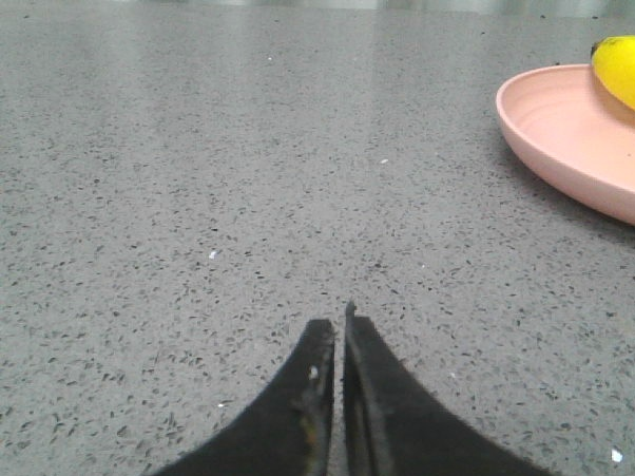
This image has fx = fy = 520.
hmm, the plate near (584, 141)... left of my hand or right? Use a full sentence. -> In the photo, the plate is found to the right of the gripper.
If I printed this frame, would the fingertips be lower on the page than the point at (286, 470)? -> No.
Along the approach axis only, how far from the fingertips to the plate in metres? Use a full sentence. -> Along the tool axis, the plate sits beyond the tool tip by 0.210 m.
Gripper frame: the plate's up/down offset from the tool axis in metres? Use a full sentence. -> Relative to where the jaws point in the wrist view, the plate is 0.013 m up.
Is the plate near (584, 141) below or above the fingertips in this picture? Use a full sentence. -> In the picture, the plate near (584, 141) is above the fingertips.
